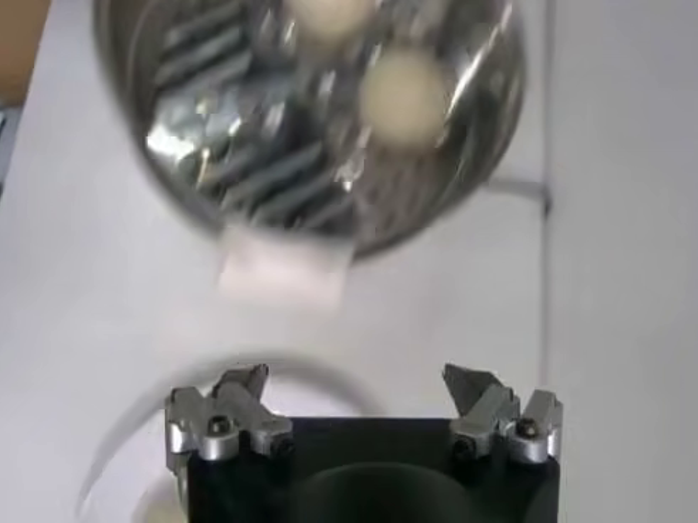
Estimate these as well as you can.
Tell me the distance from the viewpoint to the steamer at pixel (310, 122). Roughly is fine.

It's 382 mm away.

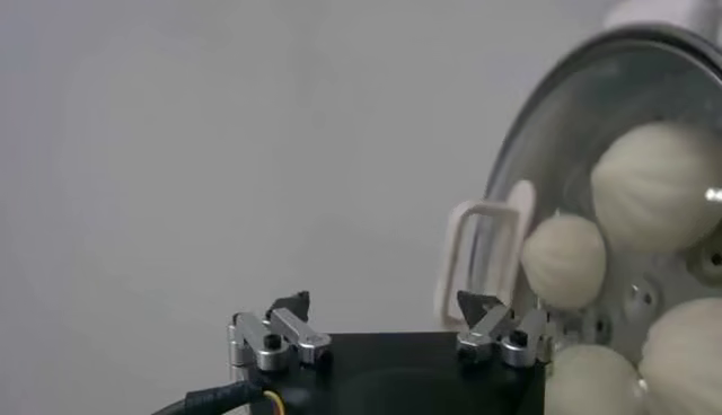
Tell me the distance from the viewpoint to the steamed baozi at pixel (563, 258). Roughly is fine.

It's 284 mm away.

